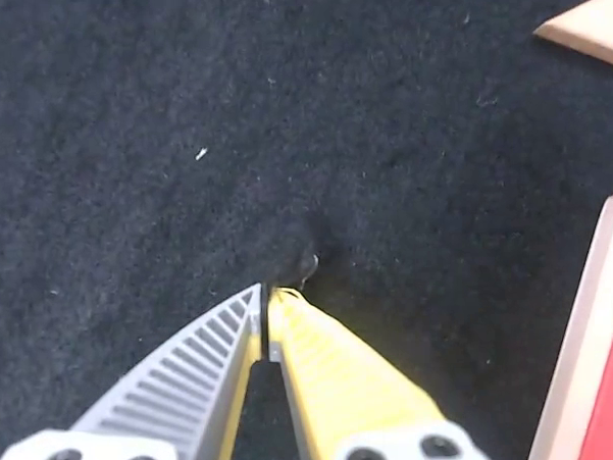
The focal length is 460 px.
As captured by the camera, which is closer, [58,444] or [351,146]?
[58,444]

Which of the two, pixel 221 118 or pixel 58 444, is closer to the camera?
pixel 58 444

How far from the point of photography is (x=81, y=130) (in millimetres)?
136

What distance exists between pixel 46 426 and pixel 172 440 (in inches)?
3.14

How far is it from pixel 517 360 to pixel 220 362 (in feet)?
0.325

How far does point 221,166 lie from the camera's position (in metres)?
0.140

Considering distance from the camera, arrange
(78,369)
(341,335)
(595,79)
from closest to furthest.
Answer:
(341,335), (78,369), (595,79)

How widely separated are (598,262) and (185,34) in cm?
14.5

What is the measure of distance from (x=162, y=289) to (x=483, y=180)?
0.105m

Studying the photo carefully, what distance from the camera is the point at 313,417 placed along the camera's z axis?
0.085m

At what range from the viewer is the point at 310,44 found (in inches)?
5.69

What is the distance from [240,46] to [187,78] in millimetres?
19

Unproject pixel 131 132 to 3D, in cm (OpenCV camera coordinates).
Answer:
(-5.3, -2.9, 13.8)

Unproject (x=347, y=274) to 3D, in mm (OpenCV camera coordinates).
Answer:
(12, 14, 143)

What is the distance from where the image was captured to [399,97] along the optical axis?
14.7cm

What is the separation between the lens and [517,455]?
147 mm

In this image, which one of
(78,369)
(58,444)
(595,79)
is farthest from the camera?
(595,79)

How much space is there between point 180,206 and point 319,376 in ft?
0.227

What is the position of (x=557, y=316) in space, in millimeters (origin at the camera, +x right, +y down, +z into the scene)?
(79, 27, 150)

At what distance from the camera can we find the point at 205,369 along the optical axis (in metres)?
0.094

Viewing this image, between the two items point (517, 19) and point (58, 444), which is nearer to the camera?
point (58, 444)

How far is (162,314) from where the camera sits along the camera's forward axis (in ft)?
0.448

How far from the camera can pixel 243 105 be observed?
0.141 meters
